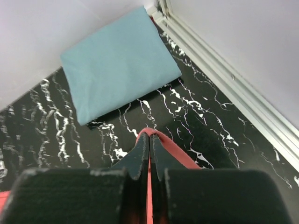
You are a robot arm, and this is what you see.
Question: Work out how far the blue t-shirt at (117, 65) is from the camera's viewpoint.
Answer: 0.439 m

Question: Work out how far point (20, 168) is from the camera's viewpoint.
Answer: 0.475 m

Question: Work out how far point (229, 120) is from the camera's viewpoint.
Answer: 0.366 m

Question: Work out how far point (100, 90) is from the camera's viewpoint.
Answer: 0.435 m

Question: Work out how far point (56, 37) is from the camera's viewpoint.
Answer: 0.489 m

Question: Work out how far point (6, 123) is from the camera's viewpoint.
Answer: 0.547 m

